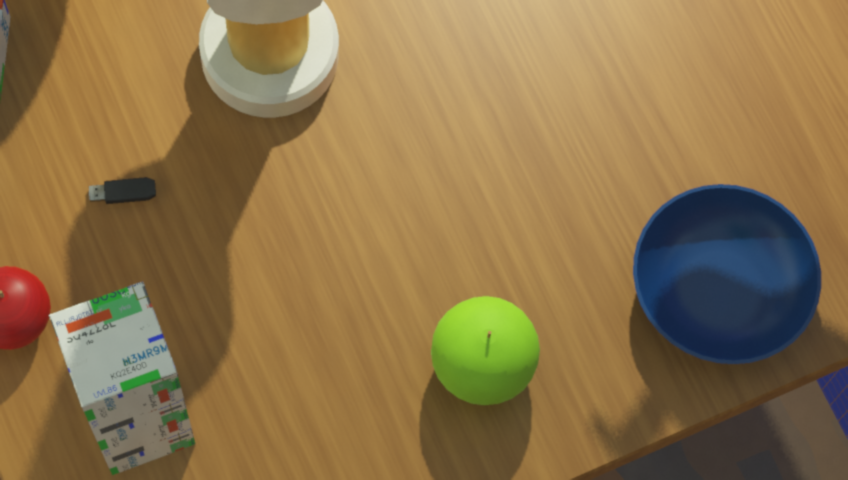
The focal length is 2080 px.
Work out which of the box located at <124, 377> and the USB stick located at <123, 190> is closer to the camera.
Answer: the box
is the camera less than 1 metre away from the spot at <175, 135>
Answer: no
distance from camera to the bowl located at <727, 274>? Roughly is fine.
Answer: approximately 1.6 metres
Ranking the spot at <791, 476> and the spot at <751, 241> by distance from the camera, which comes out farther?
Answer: the spot at <791, 476>
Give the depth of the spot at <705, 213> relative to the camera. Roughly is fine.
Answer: approximately 1.6 metres
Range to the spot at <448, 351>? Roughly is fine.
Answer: approximately 1.5 metres
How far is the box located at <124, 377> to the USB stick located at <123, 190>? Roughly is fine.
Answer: approximately 0.3 metres
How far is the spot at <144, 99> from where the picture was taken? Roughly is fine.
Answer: approximately 1.6 metres
